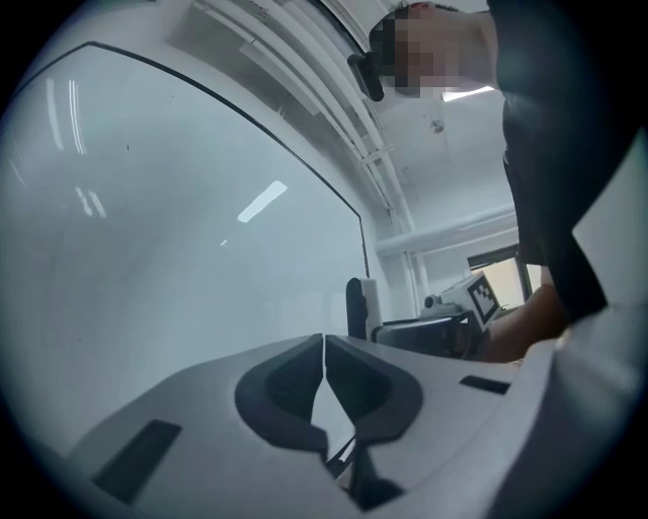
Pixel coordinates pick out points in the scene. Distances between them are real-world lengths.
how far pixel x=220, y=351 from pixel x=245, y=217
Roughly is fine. Close to 22 centimetres.
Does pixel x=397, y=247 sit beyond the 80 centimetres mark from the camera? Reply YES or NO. YES
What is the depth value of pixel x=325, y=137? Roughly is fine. The camera is 160 centimetres from pixel x=325, y=137.
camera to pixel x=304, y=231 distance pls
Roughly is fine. That's 38 centimetres.
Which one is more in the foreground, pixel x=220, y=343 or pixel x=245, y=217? Should be pixel x=220, y=343.
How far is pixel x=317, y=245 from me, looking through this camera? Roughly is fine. Approximately 41 centimetres.
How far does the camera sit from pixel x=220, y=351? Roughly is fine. Its depth is about 16 centimetres.
